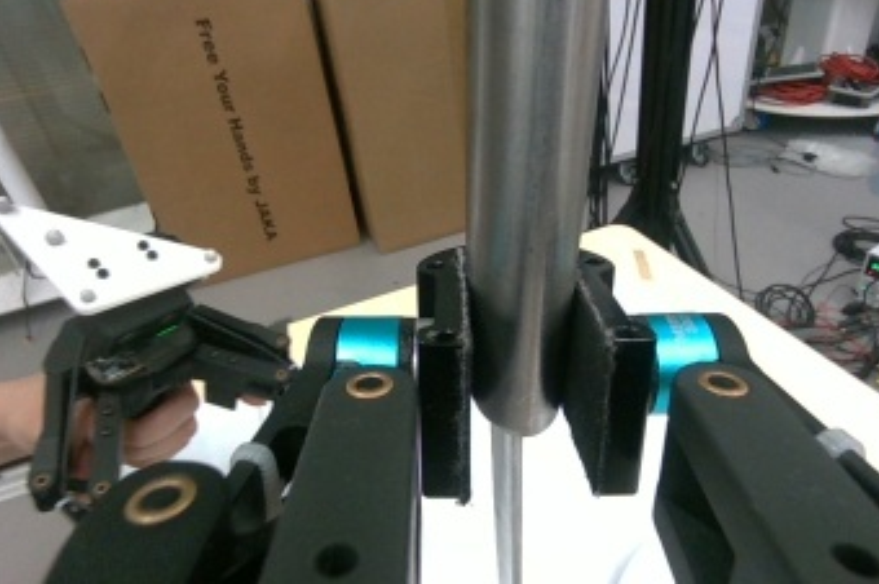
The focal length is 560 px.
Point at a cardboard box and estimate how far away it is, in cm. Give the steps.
Position in the image: (200, 47)
Endpoints: (123, 142), (326, 98)
Size in pixels = √((326 − 123)² + (142 − 98)²) = 208 px
Actual size ≈ 59.7 cm
Depth = focal length × actual size ÷ size in pixels = 560 × 59.7 ÷ 208 = 160.7 cm
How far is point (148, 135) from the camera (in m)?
1.63
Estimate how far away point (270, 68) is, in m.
1.67
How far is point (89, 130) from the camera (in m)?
2.41
